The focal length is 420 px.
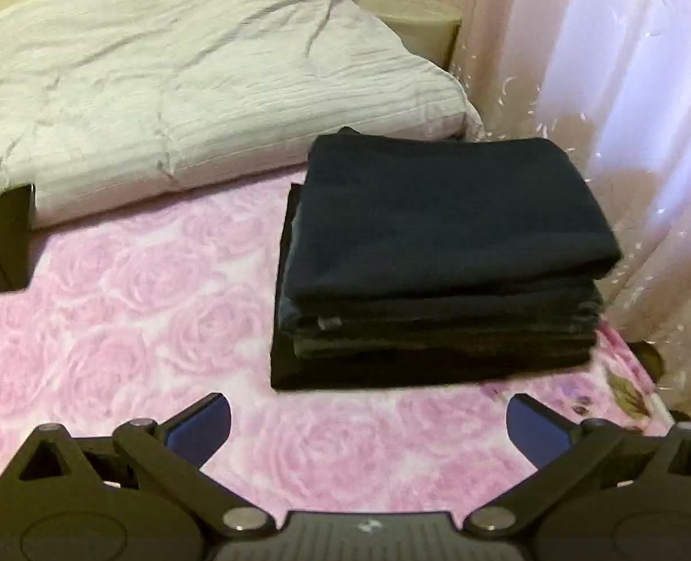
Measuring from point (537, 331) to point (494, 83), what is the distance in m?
1.12

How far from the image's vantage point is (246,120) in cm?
58.0

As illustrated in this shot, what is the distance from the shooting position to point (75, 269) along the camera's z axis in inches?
20.75

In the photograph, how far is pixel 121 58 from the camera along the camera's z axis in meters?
0.69

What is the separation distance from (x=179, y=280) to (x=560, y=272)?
17.58 inches

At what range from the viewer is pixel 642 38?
0.67 m

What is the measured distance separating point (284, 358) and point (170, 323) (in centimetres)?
16.6

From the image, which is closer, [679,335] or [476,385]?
[476,385]

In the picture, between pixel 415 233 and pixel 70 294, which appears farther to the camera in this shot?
pixel 70 294

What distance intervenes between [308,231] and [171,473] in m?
0.31

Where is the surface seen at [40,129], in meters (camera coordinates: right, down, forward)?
(-0.540, -0.273, 0.567)

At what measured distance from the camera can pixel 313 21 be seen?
0.77 meters

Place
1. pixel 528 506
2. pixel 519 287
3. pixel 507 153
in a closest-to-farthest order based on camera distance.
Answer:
pixel 528 506
pixel 519 287
pixel 507 153

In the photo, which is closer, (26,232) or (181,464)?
(181,464)

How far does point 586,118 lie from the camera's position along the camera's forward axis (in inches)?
37.53

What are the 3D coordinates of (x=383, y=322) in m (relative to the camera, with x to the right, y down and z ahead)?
(0.032, 0.036, 0.362)

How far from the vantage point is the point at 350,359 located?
0.41 m

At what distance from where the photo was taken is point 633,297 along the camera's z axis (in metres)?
0.87

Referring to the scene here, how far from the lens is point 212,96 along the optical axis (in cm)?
60.2

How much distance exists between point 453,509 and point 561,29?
114.2 centimetres

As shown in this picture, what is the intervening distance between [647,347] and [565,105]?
2.364 feet

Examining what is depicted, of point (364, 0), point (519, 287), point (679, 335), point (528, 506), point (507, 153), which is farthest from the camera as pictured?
point (364, 0)

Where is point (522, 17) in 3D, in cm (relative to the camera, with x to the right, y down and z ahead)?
(50.0, -77.4, 98.0)
